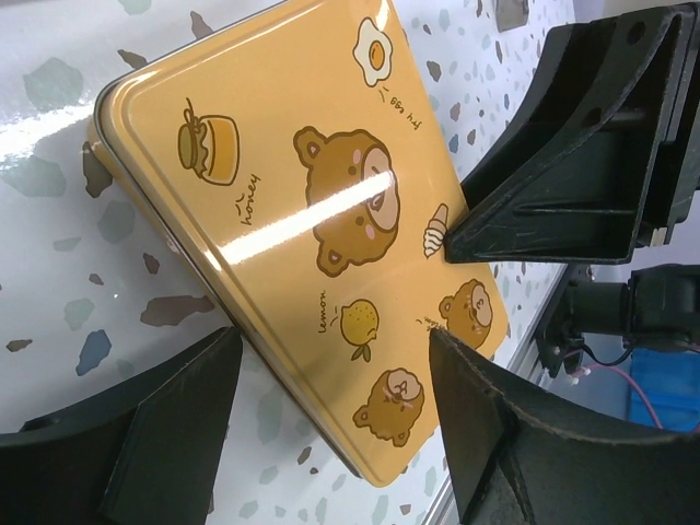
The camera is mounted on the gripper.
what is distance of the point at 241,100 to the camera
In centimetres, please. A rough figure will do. Approximately 13 centimetres.
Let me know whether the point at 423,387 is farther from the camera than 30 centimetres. no
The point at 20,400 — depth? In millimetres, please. Approximately 133 millimetres.
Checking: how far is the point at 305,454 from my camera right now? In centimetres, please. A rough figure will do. 22 centimetres.
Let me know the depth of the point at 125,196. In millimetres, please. 156 millimetres or so.
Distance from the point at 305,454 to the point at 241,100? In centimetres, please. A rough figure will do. About 17 centimetres, straight-line.
